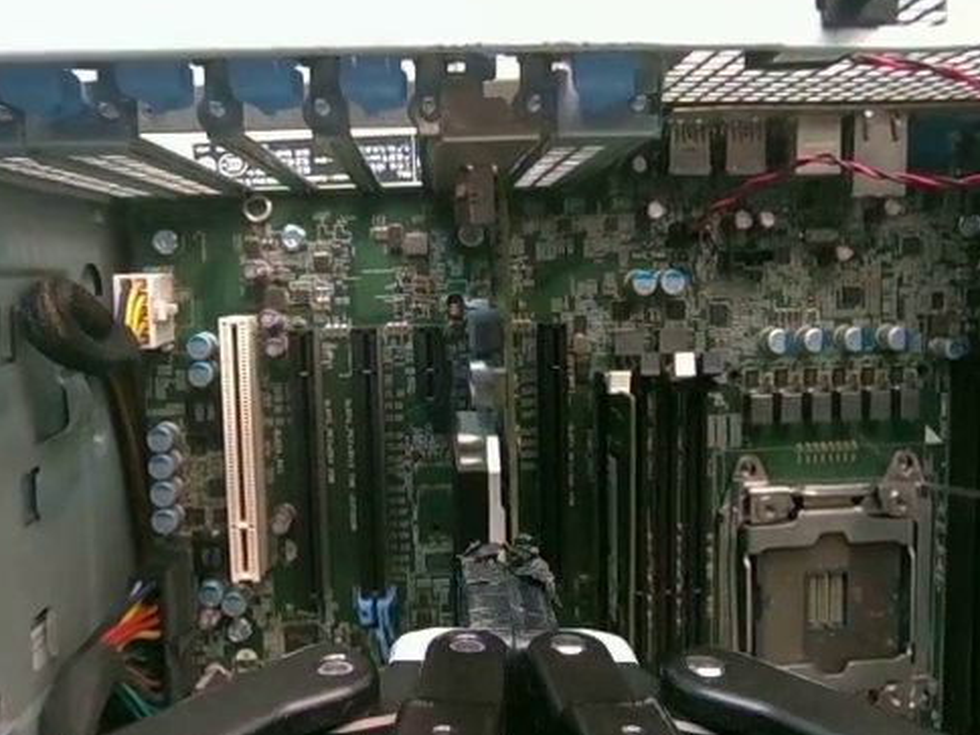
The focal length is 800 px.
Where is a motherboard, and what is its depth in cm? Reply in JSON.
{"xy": [665, 379], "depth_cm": 26.4}
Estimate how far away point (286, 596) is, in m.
0.270
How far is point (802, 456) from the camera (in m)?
0.273
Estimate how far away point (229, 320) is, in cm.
25.1
